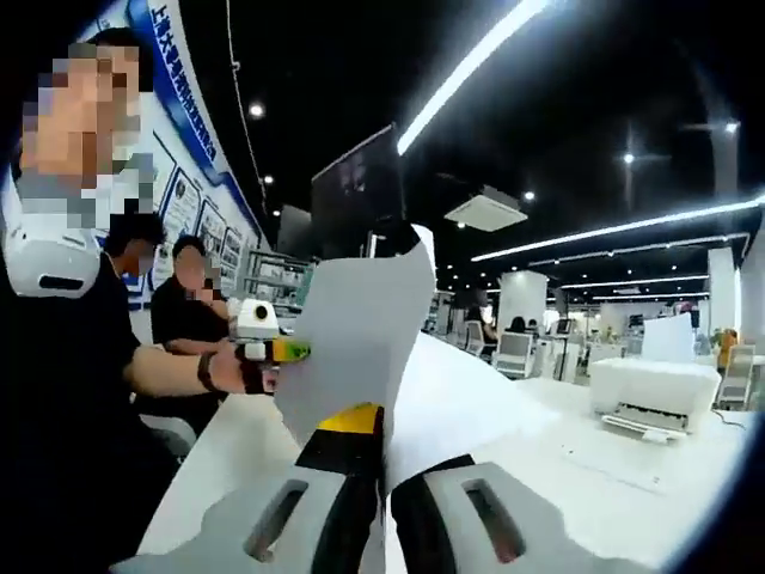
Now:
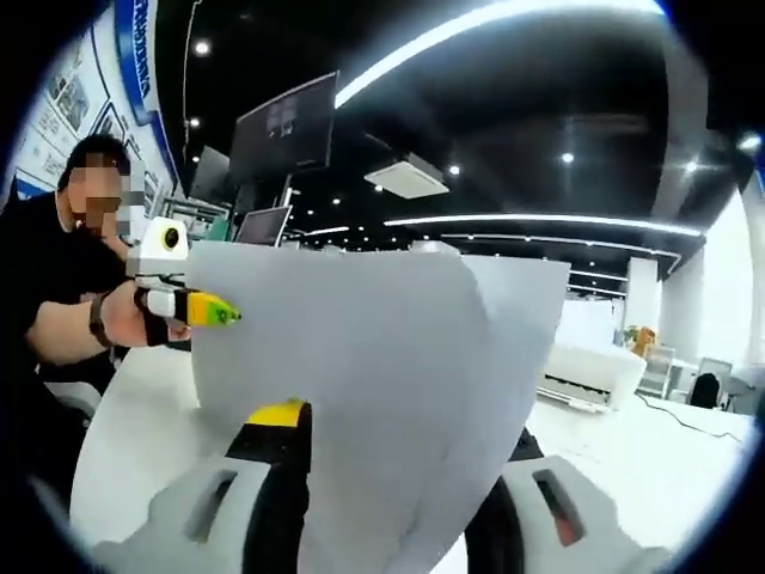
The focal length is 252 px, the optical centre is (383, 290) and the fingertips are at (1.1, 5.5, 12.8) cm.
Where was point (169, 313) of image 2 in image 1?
[260, 358]
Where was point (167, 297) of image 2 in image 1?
[259, 346]
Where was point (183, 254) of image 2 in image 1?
[273, 323]
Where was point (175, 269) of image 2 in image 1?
[266, 334]
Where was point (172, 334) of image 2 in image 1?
[267, 382]
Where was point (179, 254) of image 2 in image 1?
[270, 323]
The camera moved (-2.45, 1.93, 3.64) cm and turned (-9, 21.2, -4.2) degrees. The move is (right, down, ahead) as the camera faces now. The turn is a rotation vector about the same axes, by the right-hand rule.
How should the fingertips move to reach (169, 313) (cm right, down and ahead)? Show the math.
Match in image 1: (260, 358)
Lens distortion: too large to triangulate
Depth ≈ 16.7 cm
Right of the camera ≈ -19.5 cm
Down from the camera ≈ 2.1 cm
Offset = (right, down, depth) - fingertips = (-19.5, 2.1, 16.7) - (1.1, 5.5, 12.8) = (-20.6, -3.4, 3.9) cm
Would closing now pinch that exact spot? no
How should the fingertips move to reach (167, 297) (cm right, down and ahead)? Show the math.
Match in image 1: (259, 346)
Lens distortion: too large to triangulate
Depth ≈ 16.5 cm
Right of the camera ≈ -19.4 cm
Down from the camera ≈ 0.6 cm
Offset = (right, down, depth) - fingertips = (-19.4, 0.6, 16.5) - (1.1, 5.5, 12.8) = (-20.5, -4.9, 3.7) cm
Would closing now pinch that exact spot? no
